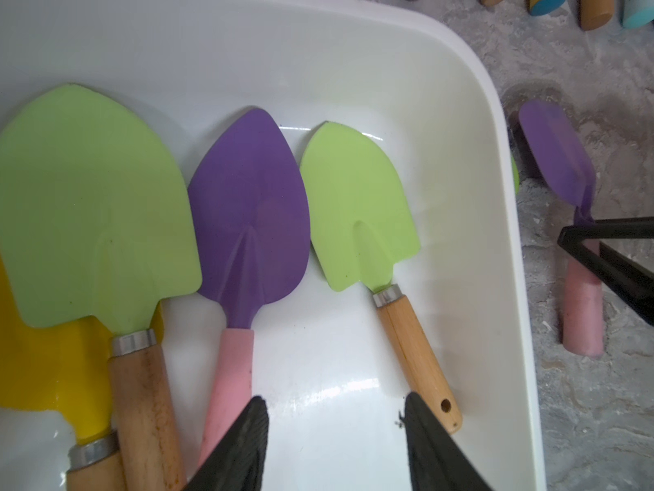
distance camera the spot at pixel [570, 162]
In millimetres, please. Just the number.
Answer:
205
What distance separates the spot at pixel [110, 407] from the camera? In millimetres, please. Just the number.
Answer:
130
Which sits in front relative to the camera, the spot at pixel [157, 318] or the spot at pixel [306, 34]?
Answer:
spot at pixel [306, 34]
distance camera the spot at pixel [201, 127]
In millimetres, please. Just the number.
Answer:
155
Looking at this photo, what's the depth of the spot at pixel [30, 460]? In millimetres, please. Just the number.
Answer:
128
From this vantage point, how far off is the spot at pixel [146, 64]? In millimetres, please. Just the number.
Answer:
120
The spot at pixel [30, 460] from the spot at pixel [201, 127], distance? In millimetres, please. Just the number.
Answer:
169
